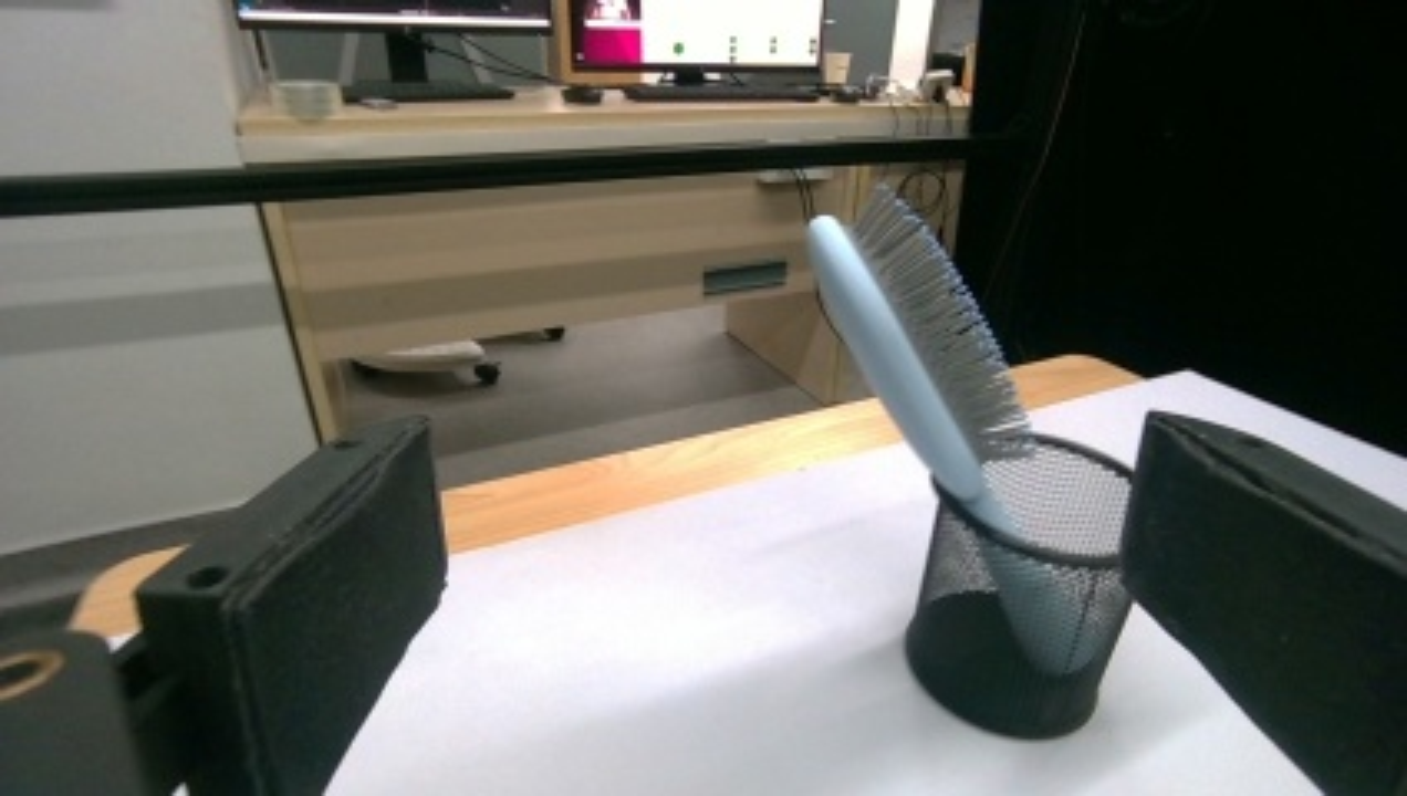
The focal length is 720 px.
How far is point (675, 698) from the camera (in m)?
0.308
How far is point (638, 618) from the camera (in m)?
0.350
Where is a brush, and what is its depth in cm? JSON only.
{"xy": [900, 306], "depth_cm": 22.6}
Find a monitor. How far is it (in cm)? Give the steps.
Position in the image: (681, 38)
Edges: (572, 41), (821, 41)
Span in pixels = 821 - 572 = 249 px
Physical span ≈ 60.1 cm
Depth = focal length · physical span / span in pixels = 720 · 60.1 / 249 = 173.8 cm
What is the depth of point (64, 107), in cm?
99.9
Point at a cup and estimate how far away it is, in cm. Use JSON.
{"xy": [1023, 598], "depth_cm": 26.3}
